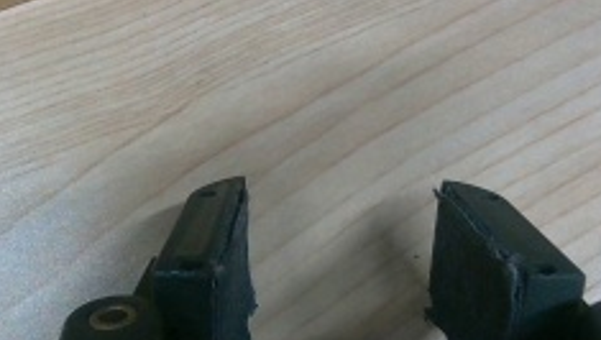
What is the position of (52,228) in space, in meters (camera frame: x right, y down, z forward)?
(-0.050, 0.012, 0.111)

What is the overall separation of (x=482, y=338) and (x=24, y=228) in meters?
0.089

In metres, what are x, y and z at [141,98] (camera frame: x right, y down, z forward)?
(-0.035, -0.016, 0.125)

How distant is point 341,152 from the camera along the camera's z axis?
0.123 meters

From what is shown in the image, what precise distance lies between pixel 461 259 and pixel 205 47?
0.259 feet

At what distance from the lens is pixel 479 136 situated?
0.126m

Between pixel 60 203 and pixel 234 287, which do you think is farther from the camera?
pixel 60 203

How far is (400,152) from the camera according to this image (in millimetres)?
124

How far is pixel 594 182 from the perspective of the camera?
4.86 inches

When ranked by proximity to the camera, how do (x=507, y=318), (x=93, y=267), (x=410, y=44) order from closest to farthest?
(x=507, y=318) → (x=93, y=267) → (x=410, y=44)

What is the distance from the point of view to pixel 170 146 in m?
0.121

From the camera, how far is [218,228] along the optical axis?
8.0 cm

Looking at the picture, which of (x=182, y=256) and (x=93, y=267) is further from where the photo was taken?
(x=93, y=267)

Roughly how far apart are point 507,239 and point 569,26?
3.46 inches

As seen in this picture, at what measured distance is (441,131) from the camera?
0.415ft

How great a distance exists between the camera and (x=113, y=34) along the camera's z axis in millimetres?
132

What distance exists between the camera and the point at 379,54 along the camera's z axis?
0.440ft

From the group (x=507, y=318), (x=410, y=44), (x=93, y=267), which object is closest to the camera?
(x=507, y=318)

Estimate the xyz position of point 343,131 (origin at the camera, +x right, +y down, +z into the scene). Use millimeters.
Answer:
(10, -8, 125)

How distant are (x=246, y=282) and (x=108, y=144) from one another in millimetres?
45

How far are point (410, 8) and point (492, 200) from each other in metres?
0.068

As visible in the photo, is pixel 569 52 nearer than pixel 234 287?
No

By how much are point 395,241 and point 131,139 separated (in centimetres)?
6.0
